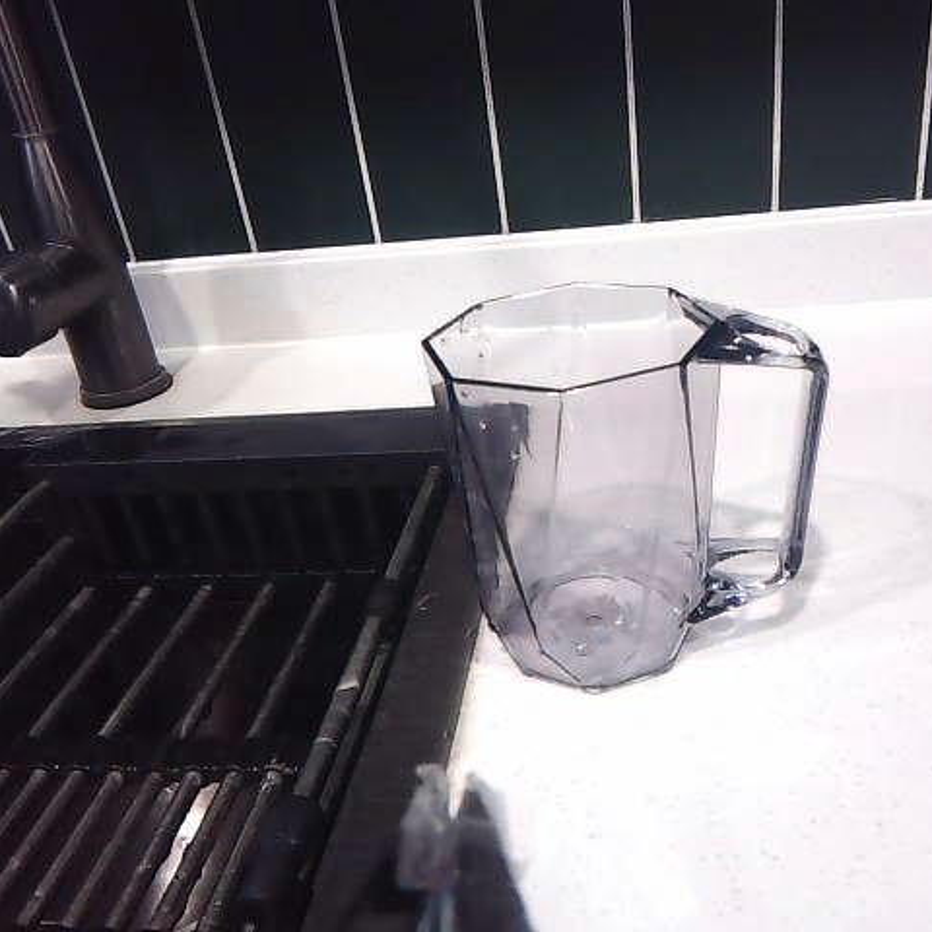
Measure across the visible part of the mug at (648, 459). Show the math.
Actual size ≈ 10.6 cm
Edge pixels: (606, 285), (689, 627)
Size in pixels = √((689 - 606)² + (627 - 285)²) = 352 px
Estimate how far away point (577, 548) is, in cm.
23.9
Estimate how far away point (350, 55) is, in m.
0.48
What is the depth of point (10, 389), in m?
0.53
